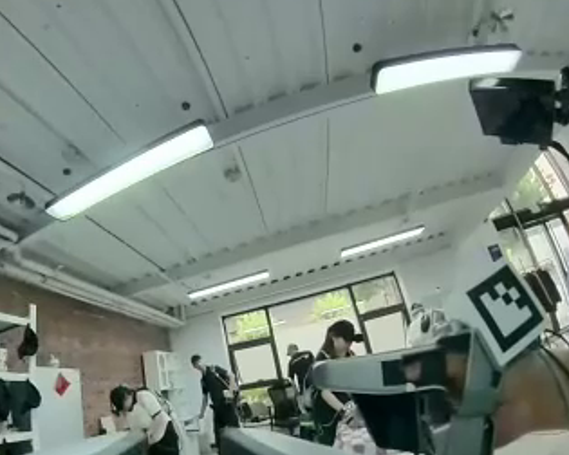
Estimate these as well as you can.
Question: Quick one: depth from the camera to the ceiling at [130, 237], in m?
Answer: 2.733 meters.

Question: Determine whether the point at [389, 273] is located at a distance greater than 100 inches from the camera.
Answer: Yes.

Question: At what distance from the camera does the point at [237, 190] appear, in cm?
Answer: 273.3 centimeters.

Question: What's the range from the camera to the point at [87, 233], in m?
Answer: 2.393 meters.

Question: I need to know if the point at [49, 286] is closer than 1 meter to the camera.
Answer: No.

